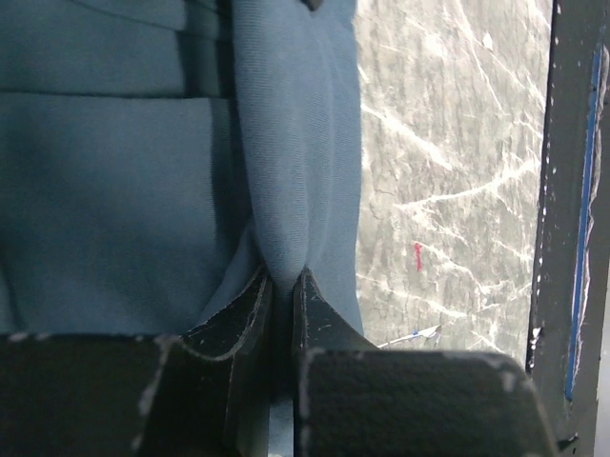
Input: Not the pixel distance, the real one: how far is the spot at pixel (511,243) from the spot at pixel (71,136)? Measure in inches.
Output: 10.5 in
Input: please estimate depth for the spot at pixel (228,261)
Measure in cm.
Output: 14.1 cm
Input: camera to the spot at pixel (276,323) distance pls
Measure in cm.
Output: 12.5 cm
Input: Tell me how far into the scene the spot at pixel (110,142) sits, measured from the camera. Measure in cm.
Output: 11.7 cm
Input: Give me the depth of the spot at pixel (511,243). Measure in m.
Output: 0.263 m
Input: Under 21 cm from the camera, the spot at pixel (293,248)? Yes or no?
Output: Yes
